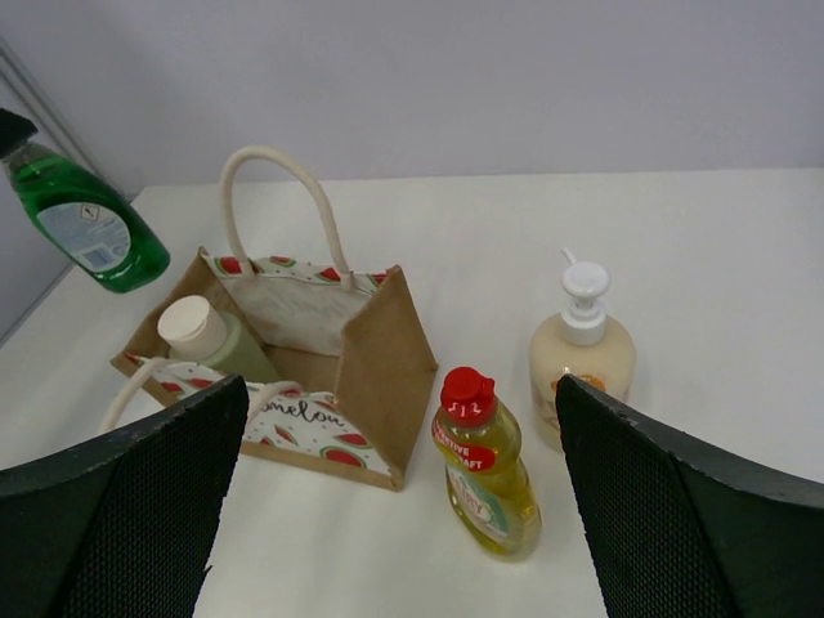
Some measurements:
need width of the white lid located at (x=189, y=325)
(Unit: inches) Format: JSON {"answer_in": 1.7}
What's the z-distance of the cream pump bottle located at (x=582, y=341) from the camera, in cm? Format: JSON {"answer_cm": 35.1}
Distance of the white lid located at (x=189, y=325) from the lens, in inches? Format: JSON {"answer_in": 16.6}
